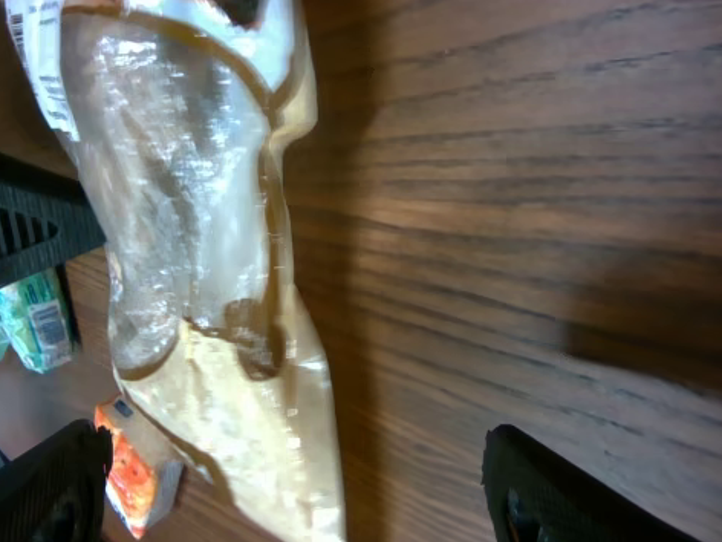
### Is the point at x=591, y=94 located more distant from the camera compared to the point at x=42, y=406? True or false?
False.

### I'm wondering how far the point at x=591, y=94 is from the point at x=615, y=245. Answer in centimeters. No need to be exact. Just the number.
3

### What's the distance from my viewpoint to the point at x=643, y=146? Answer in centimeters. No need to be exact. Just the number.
9

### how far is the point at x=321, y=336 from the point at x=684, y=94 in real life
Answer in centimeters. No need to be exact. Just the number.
11

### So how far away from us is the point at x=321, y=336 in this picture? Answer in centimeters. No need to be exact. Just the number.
15

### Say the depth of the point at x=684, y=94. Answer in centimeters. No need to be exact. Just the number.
8

